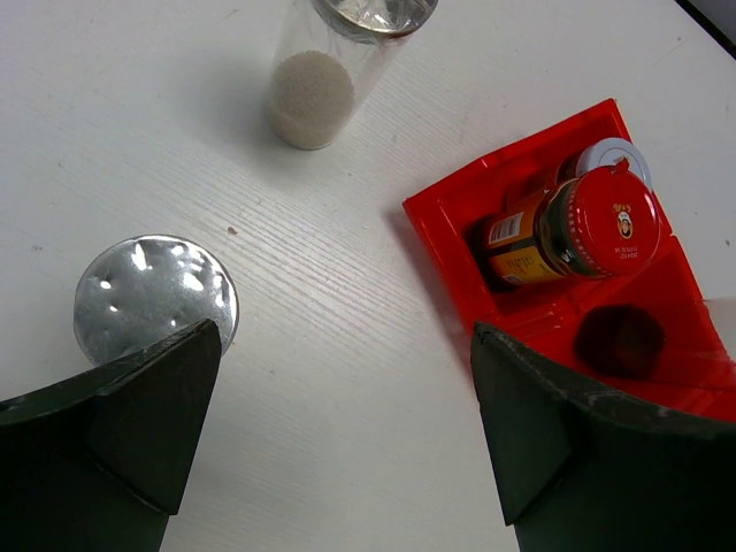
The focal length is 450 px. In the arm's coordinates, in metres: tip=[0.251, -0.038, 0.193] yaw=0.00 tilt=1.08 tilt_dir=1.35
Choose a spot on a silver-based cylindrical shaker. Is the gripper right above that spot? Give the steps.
Silver-based cylindrical shaker: at (338, 45)
Where the gripper would land: (257, 339)
Gap right in the image: about 0.012 m
Gap up in the image: about 0.139 m
Image right, in the arm's axes = (cos(yaw), sin(yaw)) = (cos(0.00), sin(0.00)) = (1.000, 0.000)
Image up, in the arm's axes = (-sin(yaw), cos(yaw)) = (0.000, 1.000)
Move = gap right * image right + gap up * image up = 0.012 * (1.000, 0.000) + 0.139 * (0.000, 1.000) = (0.012, 0.139) m
Goal = tip + move = (0.251, -0.038) + (0.012, 0.139) = (0.263, 0.101) m
Distance to move = sqrt(0.012^2 + 0.139^2) = 0.140 m
Lined up (within 0.02 m)? 0.140 >= 0.02, so no
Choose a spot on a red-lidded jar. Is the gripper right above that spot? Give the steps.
Red-lidded jar: at (591, 229)
Where the gripper would land: (257, 339)
Gap right in the image: about 0.159 m
Gap up in the image: about 0.060 m
Image right, in the arm's axes = (cos(yaw), sin(yaw)) = (cos(0.00), sin(0.00)) = (1.000, 0.000)
Image up, in the arm's axes = (-sin(yaw), cos(yaw)) = (0.000, 1.000)
Move = gap right * image right + gap up * image up = 0.159 * (1.000, 0.000) + 0.060 * (0.000, 1.000) = (0.159, 0.060) m
Goal = tip + move = (0.251, -0.038) + (0.159, 0.060) = (0.410, 0.022) m
Distance to move = sqrt(0.159^2 + 0.060^2) = 0.170 m
Lined up (within 0.02 m)? 0.170 >= 0.02, so no
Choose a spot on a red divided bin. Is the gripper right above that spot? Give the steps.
Red divided bin: at (694, 380)
Where the gripper would land: (257, 339)
Gap right in the image: about 0.331 m
Gap up in the image: about -0.032 m
Image right, in the arm's axes = (cos(yaw), sin(yaw)) = (cos(0.00), sin(0.00)) = (1.000, 0.000)
Image up, in the arm's axes = (-sin(yaw), cos(yaw)) = (0.000, 1.000)
Move = gap right * image right + gap up * image up = 0.331 * (1.000, 0.000) + (-0.032) * (0.000, 1.000) = (0.331, -0.032) m
Goal = tip + move = (0.251, -0.038) + (0.331, -0.032) = (0.582, -0.070) m
Distance to move = sqrt(0.331^2 + (-0.032)^2) = 0.333 m
Lined up (within 0.02 m)? 0.333 >= 0.02, so no
